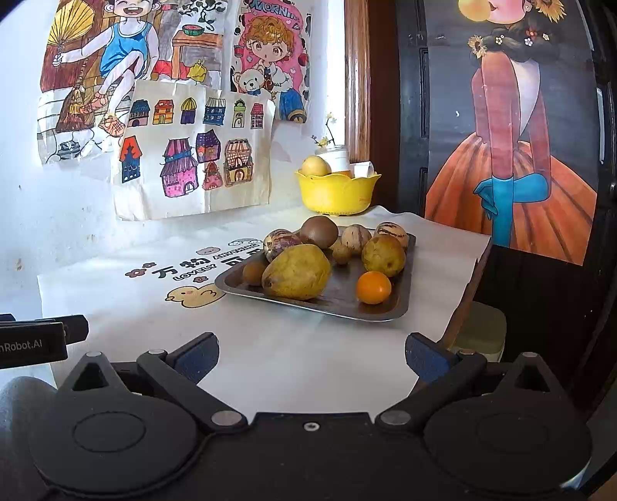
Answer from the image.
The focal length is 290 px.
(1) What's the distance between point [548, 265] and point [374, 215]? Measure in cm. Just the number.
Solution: 62.8
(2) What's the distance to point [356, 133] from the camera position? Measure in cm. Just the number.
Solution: 73.2
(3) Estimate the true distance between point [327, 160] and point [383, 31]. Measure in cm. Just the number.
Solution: 52.6
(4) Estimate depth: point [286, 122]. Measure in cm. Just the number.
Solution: 67.3
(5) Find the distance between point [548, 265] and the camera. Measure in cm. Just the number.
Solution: 70.8
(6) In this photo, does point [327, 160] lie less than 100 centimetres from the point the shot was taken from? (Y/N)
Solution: Y
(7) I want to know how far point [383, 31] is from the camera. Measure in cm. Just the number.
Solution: 66.0
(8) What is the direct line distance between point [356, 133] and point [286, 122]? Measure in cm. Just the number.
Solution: 19.7
